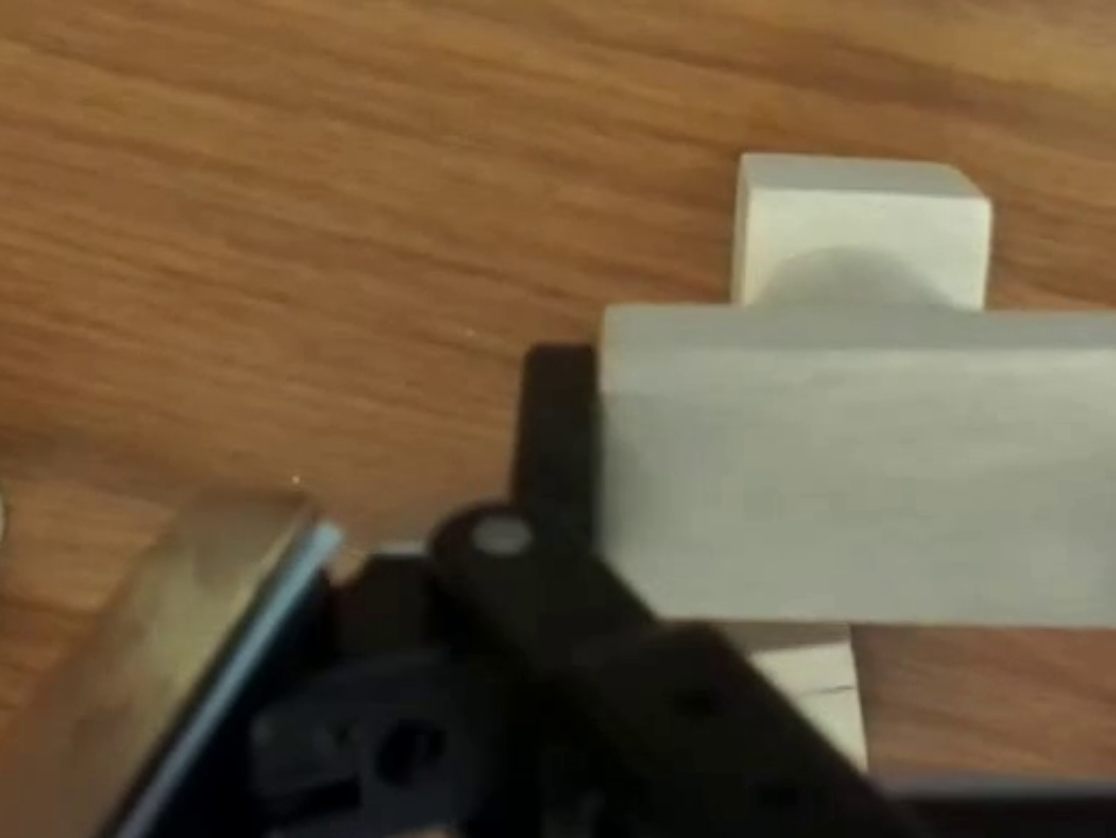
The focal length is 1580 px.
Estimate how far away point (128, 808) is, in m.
0.09
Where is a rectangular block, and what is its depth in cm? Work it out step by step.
Location: (916, 481)
Opposite edges: (913, 626), (921, 307)
Size in pixels = √((921 - 913)² + (626 - 307)²) = 319 px
Actual size ≈ 3.4 cm
Distance = focal length · actual size / size in pixels = 1580 · 3.4 / 319 = 16.8 cm
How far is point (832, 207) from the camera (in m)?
0.21
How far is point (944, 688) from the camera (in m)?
0.25
